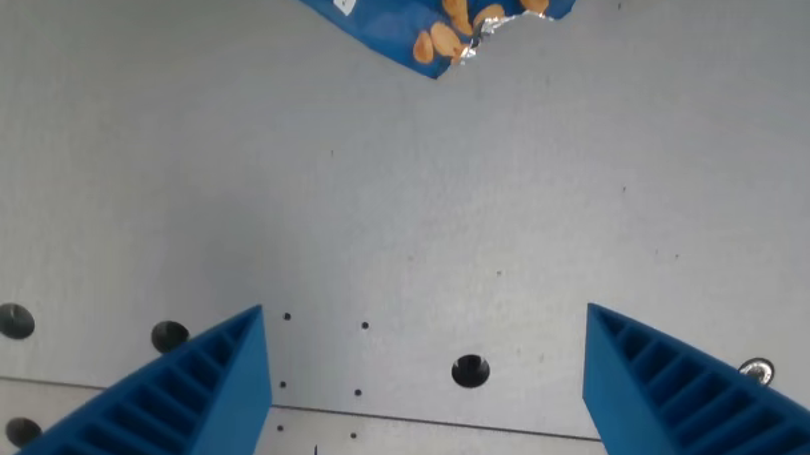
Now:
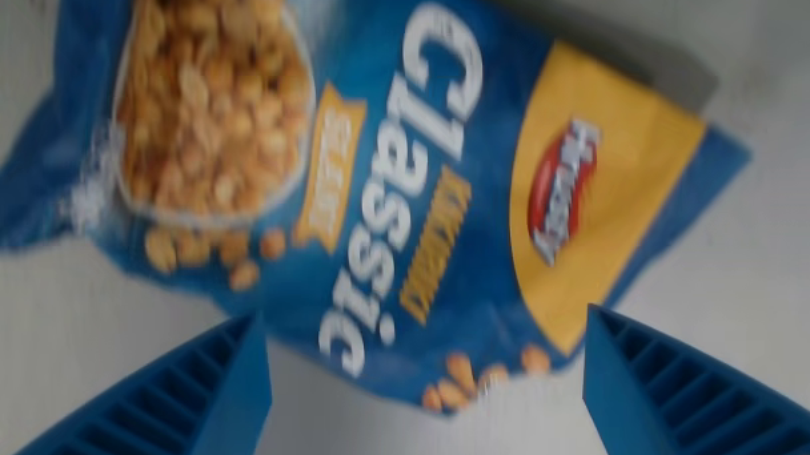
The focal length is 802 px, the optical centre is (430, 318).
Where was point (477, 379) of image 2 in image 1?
[473, 18]
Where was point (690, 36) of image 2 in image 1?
out of view
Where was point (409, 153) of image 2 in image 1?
out of view
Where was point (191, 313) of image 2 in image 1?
out of view
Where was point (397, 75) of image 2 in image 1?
out of view
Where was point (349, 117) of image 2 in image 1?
out of view
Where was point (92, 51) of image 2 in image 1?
out of view
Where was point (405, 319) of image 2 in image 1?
out of view
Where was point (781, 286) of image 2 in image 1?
out of view
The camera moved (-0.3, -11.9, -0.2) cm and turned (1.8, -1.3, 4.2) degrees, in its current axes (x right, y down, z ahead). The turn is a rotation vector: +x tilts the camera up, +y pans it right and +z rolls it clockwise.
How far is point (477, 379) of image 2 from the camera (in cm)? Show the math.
Same point in image 1: (473, 18)
Lens distortion: small
With the camera's turn undone = (473, 18) rotated by (-1.8, 1.3, -4.2) degrees = (470, 43)
Parallax in y = 43 - 379 = -336 px
Pixels from centre = 43 - 318 = -275 px
Depth = (focal length * move down - pixels from centre * move ahead) / parallax = (802 * (-11.9) - (-275) * (-0.2)) / (-336) = (-9543.8 - 55) / (-336) = -9598.8 / (-336) = 28.6 cm
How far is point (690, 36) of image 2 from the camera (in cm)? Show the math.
Same point in image 1: out of view, so can't triangulate
Estimated depth ≈ 27.7 cm
